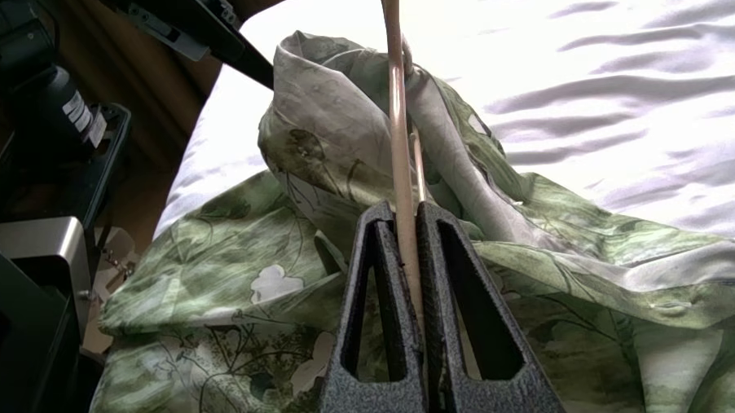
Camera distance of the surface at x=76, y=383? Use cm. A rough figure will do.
51 centimetres
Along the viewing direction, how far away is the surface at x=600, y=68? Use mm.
449 millimetres
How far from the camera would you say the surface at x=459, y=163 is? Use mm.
289 millimetres
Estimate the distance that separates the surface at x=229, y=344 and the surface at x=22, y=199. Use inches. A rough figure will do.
15 inches
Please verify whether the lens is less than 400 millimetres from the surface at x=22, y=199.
No
